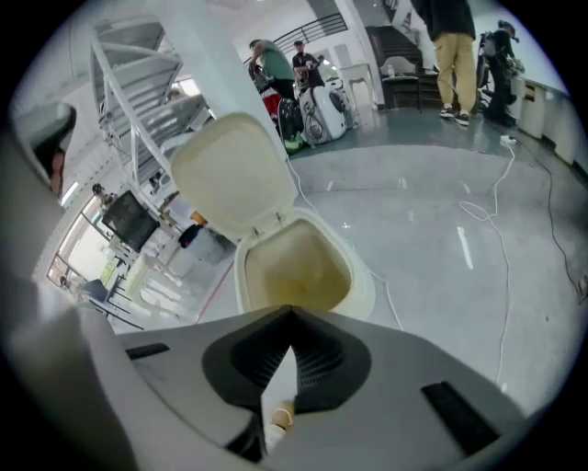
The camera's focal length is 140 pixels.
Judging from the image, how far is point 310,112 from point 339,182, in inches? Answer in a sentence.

distance from point 310,112 to point 339,182 is roughly 20.3in

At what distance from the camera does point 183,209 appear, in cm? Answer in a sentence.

Along the camera's viewing axis, point 183,209 is 140.0cm out.

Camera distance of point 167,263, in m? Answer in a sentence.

Point 167,263 has a depth from the camera of 1.335m.

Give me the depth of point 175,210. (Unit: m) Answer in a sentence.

The z-distance from the camera to point 175,210 is 1.338m.

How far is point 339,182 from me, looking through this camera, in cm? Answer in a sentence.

The distance from the camera to point 339,182 is 86.5cm.

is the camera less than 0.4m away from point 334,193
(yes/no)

no

